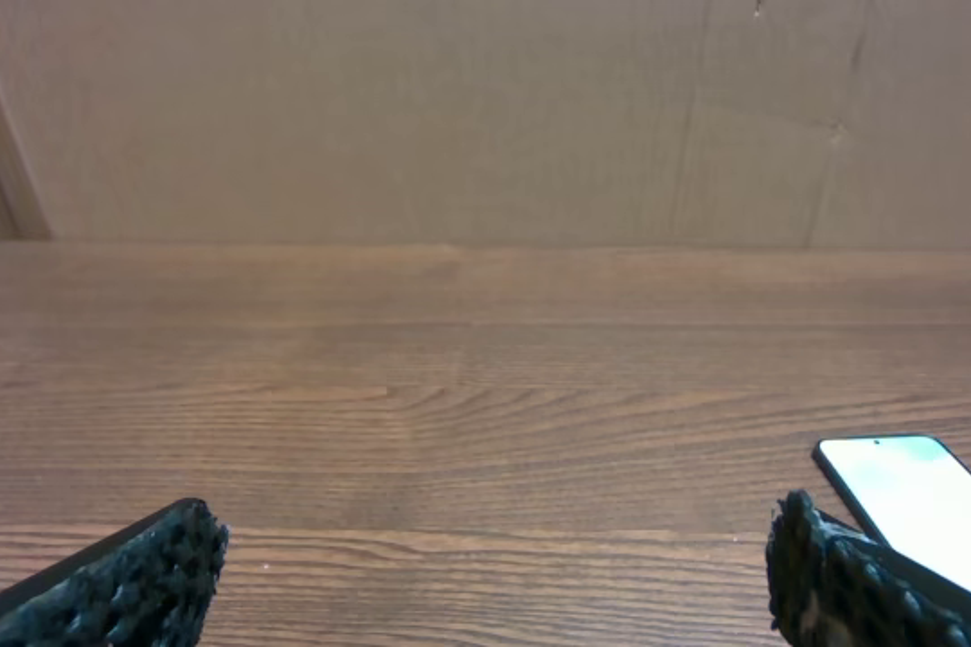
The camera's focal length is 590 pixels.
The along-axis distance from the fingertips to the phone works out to 16.1 cm.
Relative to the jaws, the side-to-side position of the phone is 22.1 cm to the right.
